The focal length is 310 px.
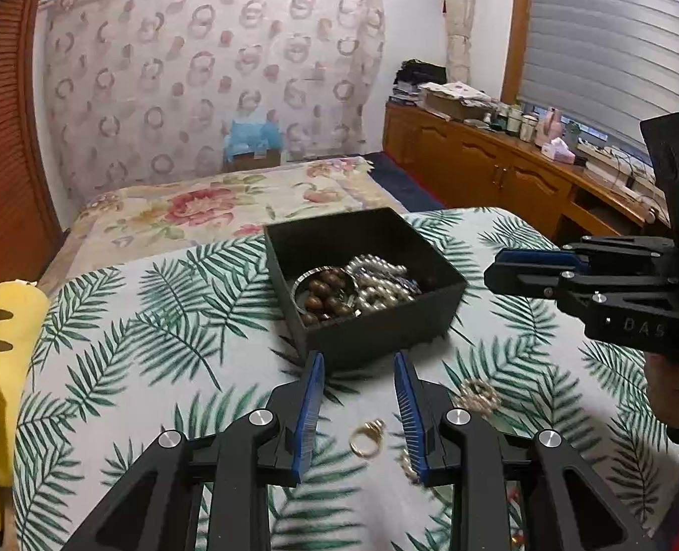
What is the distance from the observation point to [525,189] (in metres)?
1.21

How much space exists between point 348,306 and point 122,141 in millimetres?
2059

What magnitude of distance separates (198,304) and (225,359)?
0.07 meters

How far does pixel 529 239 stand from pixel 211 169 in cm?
197.9

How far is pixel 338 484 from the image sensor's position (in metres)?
0.15

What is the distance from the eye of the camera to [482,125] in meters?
1.46

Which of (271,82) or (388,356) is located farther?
(271,82)

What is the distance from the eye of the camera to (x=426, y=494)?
146 millimetres

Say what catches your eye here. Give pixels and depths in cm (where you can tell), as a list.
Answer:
- leaf-print cloth [160, 342]: 22.7 cm
- wooden cabinet [510, 168]: 126.2 cm
- gold ring [367, 438]
- floral bedspread [210, 203]: 105.8 cm
- black open box [386, 325]: 20.2 cm
- brown bead bracelet [328, 295]

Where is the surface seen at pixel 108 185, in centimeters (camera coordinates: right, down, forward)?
(-156.2, -60.7, 156.7)

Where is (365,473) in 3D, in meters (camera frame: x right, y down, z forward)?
(0.014, 0.121, 0.158)

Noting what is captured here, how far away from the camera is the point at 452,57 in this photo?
63.97 inches

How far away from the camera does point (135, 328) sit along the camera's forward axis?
0.23m

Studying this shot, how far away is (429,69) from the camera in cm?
173.4

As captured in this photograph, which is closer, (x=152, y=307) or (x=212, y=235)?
(x=152, y=307)

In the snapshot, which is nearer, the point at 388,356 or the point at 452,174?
the point at 388,356

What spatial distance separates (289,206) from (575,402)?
1.01 metres

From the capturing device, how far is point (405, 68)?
1809 millimetres
